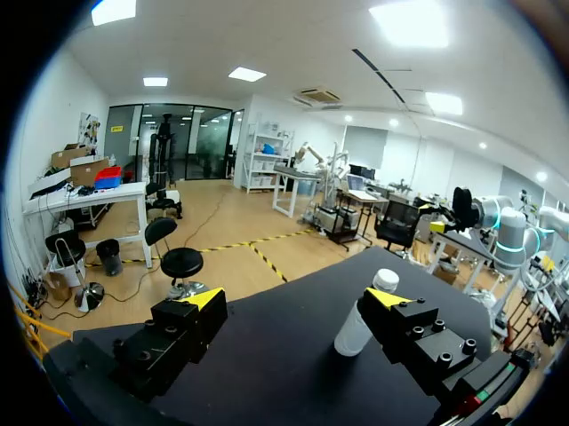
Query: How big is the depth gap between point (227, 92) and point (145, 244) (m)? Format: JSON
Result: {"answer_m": 2.23}
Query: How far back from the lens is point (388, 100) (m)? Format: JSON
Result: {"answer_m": 2.24}
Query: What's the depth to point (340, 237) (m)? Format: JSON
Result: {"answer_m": 2.48}
